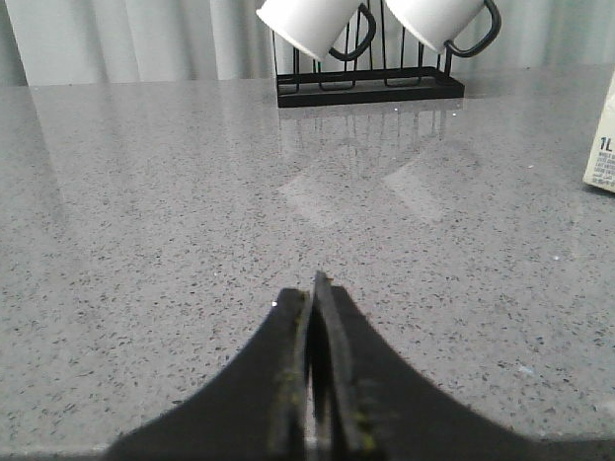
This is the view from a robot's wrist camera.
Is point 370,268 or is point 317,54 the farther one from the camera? Point 317,54.
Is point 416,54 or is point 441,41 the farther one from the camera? Point 416,54.
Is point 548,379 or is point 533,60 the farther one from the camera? Point 533,60.
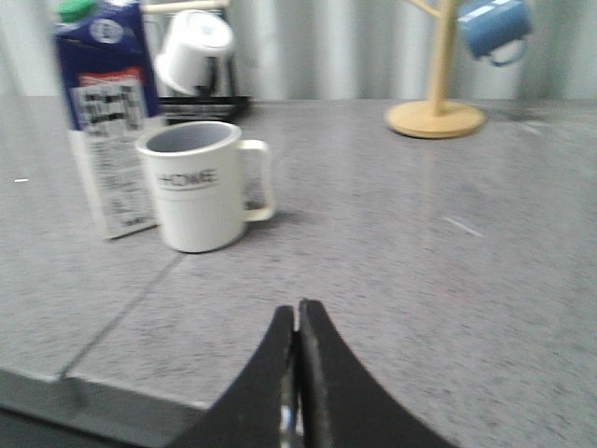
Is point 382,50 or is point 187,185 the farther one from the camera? Point 382,50.
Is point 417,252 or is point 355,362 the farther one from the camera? Point 417,252.
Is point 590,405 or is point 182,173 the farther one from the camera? Point 182,173.
